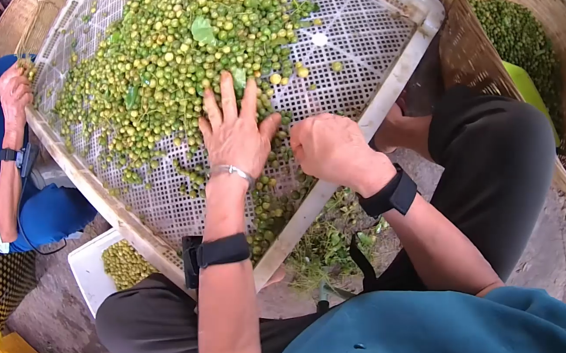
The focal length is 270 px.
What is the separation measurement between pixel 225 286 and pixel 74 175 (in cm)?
39.9

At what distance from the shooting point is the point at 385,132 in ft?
1.84

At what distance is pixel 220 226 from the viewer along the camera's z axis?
0.29 meters

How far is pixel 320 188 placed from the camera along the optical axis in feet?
1.12

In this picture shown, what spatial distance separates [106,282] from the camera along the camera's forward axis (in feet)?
2.46

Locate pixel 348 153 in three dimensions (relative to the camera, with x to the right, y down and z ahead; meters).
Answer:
(0.064, -0.023, 0.257)

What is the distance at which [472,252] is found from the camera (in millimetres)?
222

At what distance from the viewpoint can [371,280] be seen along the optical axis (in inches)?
13.96

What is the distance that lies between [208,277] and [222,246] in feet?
0.13

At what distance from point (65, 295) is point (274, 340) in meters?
1.27

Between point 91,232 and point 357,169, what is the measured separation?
103.7 cm

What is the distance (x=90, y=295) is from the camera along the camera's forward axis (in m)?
0.66

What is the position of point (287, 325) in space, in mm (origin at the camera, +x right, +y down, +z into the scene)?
(10, 219, 353)

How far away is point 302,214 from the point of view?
1.137ft

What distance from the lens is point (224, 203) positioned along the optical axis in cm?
29.8

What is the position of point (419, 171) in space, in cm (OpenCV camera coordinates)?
(35.7, -1.9, 63.5)
